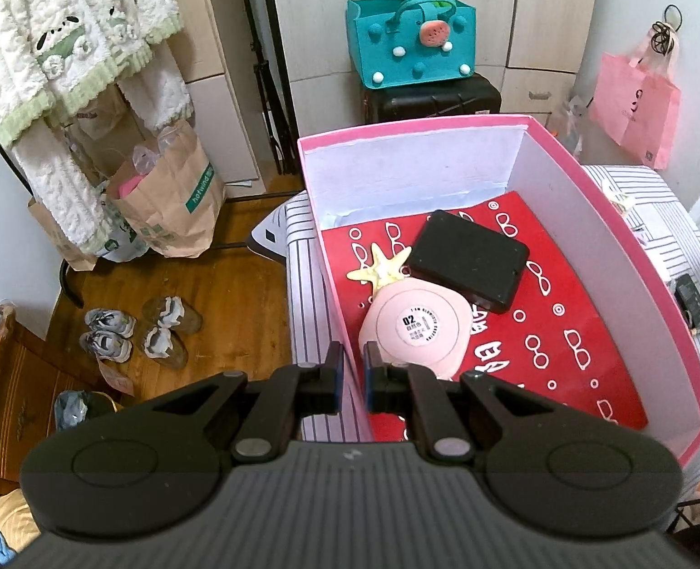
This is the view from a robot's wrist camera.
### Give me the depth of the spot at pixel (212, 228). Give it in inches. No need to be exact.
38 in

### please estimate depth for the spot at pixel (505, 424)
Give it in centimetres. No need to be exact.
6 cm

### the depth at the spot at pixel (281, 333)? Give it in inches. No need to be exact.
39 in

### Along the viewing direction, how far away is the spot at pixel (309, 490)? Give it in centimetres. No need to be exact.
5 cm

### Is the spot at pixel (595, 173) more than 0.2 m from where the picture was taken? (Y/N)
Y

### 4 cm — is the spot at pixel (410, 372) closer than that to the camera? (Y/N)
N

